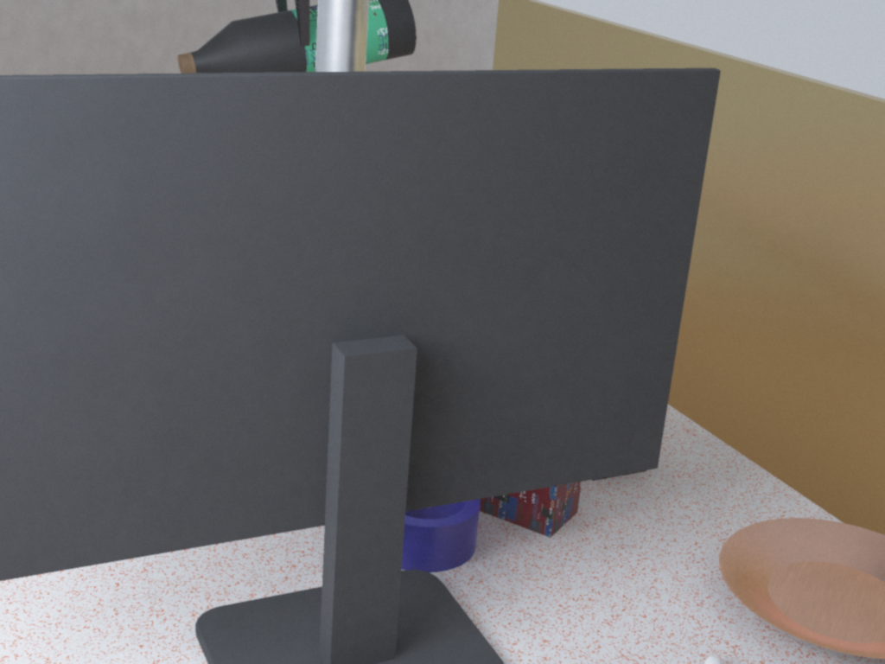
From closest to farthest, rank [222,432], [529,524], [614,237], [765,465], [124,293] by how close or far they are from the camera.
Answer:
1. [124,293]
2. [222,432]
3. [614,237]
4. [529,524]
5. [765,465]

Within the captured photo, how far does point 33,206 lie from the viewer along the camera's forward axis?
2.459 feet

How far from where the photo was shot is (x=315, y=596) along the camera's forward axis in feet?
3.434

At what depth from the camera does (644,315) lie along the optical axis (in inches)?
38.81

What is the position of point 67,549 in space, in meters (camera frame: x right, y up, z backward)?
(-0.259, -0.150, -0.847)

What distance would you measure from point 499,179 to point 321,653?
39.9cm

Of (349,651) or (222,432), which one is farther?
(349,651)

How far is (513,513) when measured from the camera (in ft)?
3.923

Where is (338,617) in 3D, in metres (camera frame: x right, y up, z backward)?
(-0.080, -0.218, -0.936)

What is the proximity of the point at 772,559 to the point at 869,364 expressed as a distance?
0.561m

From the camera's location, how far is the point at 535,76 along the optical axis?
86.2cm

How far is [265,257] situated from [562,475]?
33.3 cm

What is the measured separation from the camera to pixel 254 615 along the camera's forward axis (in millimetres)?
1017

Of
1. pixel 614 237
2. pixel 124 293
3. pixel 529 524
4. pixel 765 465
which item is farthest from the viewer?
pixel 765 465

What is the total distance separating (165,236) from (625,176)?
13.75 inches

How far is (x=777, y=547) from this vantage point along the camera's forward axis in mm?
1175

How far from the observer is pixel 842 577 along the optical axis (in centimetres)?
114.7

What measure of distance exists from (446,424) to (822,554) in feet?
1.487

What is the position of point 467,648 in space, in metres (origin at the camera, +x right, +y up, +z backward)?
(0.020, -0.257, -0.997)

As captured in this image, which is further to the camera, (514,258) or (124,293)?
(514,258)

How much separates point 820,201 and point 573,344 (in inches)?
33.04

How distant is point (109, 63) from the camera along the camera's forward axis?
4251 mm
